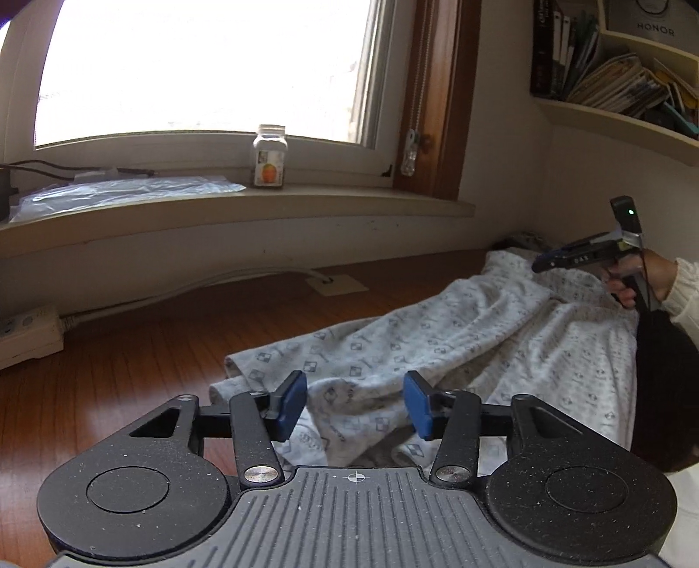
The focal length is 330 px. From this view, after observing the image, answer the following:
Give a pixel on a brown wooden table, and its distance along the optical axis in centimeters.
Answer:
[153, 350], 23.9 centimeters

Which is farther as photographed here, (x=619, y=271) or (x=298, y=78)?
(x=298, y=78)

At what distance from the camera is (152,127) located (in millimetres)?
338

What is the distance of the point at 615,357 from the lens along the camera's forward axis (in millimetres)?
308

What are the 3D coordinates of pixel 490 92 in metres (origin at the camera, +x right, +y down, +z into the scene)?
(0.301, -0.465, 0.586)

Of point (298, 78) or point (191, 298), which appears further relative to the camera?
point (298, 78)

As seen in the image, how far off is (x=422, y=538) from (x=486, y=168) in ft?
2.540

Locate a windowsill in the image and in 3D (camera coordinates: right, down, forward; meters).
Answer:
(219, 206), at (-0.142, -0.095, 0.306)

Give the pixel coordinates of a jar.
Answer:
(270,157)

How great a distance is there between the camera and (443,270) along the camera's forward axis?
0.557m

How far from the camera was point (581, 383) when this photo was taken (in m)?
0.259

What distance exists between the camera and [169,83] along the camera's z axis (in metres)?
0.324

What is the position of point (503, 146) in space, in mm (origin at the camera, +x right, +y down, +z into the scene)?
(367, -382, 697)

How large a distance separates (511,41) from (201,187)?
2.673 ft

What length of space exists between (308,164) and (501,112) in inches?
19.85

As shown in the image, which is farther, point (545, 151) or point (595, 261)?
point (545, 151)

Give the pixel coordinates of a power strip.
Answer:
(26, 337)

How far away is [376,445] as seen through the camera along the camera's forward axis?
181 mm

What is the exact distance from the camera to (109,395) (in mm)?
179

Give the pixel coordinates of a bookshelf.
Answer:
(621,79)

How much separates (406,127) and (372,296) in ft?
1.268

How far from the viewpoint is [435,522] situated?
4.7 centimetres

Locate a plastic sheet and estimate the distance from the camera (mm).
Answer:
(127, 192), 264 mm
